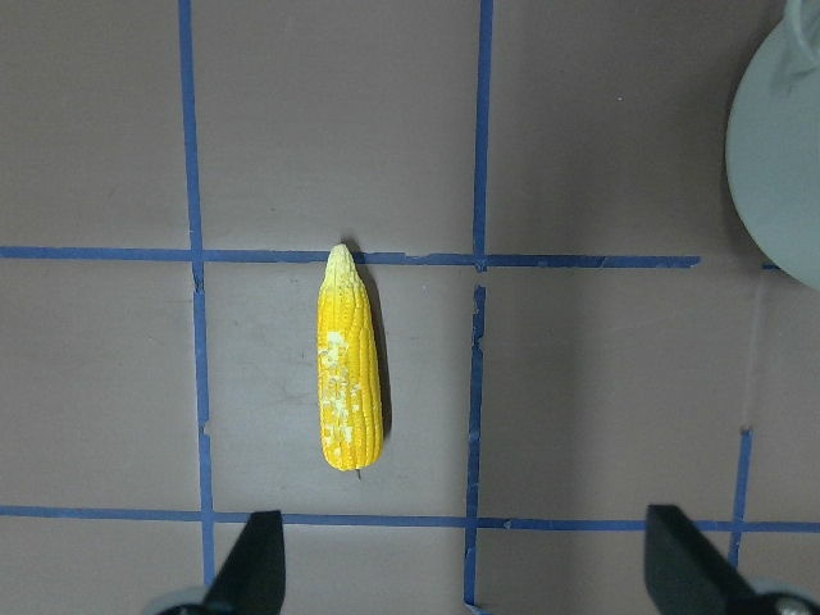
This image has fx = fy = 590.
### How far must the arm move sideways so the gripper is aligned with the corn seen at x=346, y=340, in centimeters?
Estimate: 6.8 cm left.

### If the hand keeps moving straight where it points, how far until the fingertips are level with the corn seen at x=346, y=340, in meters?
0.311 m forward.

